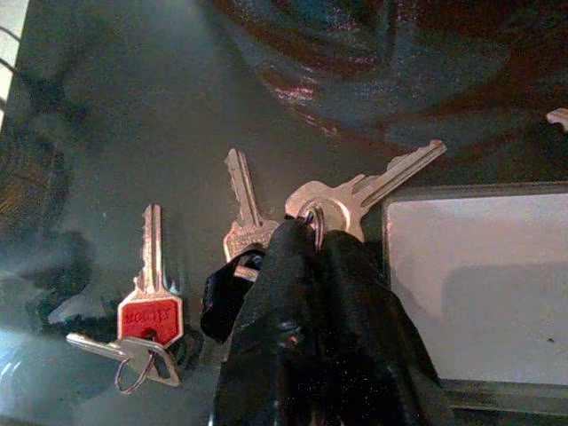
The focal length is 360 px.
Question: Given 9 cm, is the spot at column 220, row 177 nearer the camera than that? Yes or no?
Answer: No.

Question: Need depth of the spot at column 151, row 147 from the camera. In centimeters, please.
Answer: 14.3 cm.

Question: Give a pixel on the red tag, and its distance along the optical axis in centimeters.
Answer: column 149, row 312, 11.7 cm

